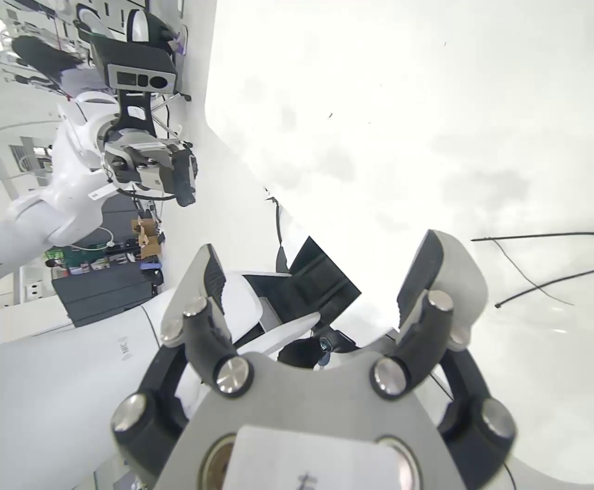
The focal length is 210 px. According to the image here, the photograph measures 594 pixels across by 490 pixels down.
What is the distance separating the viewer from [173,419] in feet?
0.21

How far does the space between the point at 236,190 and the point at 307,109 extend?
5.600 feet

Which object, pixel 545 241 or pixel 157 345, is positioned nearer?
pixel 545 241

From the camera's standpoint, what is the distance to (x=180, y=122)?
247.7 cm

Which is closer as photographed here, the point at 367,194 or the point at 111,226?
the point at 367,194

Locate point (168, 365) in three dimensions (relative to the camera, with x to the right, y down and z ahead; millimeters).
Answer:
(-51, 47, 72)

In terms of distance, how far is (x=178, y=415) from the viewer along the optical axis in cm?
6.6

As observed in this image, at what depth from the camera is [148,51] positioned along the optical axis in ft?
0.75

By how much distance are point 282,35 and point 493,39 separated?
0.35 meters

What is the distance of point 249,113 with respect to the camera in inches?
19.54

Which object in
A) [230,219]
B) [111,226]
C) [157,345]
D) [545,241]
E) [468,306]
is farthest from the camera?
[111,226]

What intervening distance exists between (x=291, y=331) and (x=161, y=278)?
16.245ft

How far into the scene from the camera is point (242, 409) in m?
0.05

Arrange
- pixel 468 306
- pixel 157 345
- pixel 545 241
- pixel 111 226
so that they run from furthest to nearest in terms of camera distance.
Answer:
pixel 111 226, pixel 157 345, pixel 545 241, pixel 468 306

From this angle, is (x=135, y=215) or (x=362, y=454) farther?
(x=135, y=215)

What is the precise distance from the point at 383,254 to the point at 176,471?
1.039 ft

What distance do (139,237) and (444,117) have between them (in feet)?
17.00

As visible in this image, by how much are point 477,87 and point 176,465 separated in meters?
0.34

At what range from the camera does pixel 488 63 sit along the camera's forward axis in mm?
213

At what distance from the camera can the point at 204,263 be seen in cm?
9.9

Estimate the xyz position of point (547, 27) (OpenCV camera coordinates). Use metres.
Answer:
(0.209, -0.181, 0.182)

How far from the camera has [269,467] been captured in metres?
0.04

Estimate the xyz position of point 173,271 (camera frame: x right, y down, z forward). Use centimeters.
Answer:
(-263.9, 78.4, 384.4)
